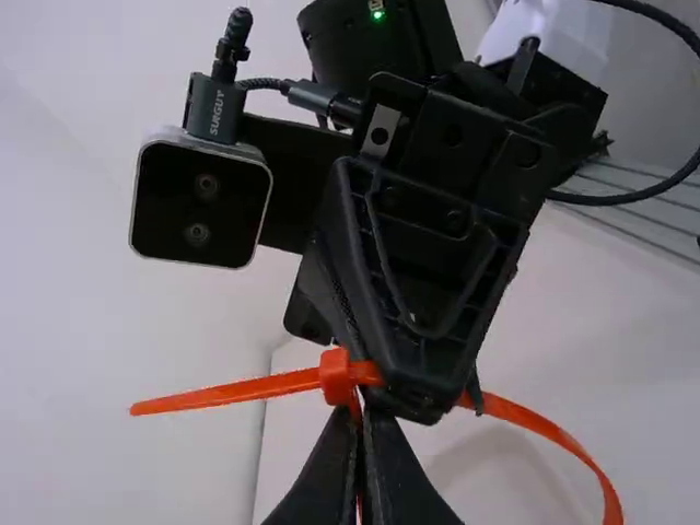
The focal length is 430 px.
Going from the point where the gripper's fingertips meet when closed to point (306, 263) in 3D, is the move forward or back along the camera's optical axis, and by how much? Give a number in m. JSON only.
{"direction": "forward", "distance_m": 0.044}

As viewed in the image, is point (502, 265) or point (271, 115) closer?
point (502, 265)

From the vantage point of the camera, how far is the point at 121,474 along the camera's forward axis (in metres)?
0.484

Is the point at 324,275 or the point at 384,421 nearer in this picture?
the point at 384,421

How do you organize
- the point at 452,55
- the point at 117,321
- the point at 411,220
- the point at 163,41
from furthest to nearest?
the point at 163,41 → the point at 117,321 → the point at 452,55 → the point at 411,220

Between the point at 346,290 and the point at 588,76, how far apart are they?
0.210 metres

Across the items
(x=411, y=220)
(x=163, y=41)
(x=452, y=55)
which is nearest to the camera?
(x=411, y=220)

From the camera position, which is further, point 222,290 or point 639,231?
point 222,290

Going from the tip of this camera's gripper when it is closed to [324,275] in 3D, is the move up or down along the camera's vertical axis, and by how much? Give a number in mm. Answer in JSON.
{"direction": "up", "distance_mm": 32}

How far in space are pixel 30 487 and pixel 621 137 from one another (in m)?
0.989

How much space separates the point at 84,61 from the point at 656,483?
38.65 inches

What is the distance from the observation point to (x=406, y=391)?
76 millimetres

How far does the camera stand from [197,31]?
733 mm

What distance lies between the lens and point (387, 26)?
0.635 feet

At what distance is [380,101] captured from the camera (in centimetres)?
14.4

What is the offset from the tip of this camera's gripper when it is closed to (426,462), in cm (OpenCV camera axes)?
(7.9, 19.9, 41.3)

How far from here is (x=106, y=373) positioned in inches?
21.67

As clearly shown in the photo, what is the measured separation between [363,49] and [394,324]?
156 millimetres

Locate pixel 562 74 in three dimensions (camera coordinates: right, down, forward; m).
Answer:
(0.107, -0.101, 0.223)

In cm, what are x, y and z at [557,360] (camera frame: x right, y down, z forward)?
(24.1, 11.4, 51.8)

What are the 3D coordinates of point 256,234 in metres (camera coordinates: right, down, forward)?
(-0.038, -0.012, 0.157)

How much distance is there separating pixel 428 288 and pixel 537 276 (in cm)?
59.1

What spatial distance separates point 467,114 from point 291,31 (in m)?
0.730

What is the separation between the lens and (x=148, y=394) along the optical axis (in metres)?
0.591

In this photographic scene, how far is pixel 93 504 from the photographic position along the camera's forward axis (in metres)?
0.436

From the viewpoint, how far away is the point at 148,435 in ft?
1.803

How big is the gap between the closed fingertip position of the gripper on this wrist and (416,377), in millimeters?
26
